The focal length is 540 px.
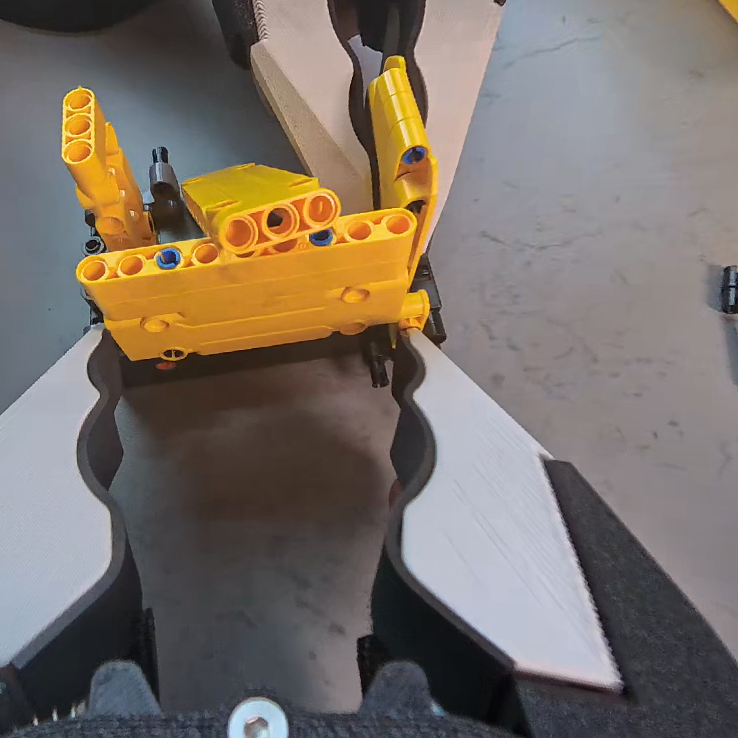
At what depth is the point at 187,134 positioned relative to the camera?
0.732ft

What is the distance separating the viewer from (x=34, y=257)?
190 millimetres

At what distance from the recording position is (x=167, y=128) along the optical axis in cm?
22.4

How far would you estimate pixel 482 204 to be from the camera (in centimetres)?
21.3

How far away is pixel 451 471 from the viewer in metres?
0.09

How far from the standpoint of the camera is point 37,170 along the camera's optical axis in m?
0.21

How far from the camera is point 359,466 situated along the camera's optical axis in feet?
0.54

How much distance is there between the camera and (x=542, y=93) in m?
0.24

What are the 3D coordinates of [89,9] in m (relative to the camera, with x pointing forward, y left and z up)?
(0.245, 0.138, 0.175)

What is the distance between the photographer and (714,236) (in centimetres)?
21.2

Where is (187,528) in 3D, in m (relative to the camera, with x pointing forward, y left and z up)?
(0.152, 0.055, -0.047)
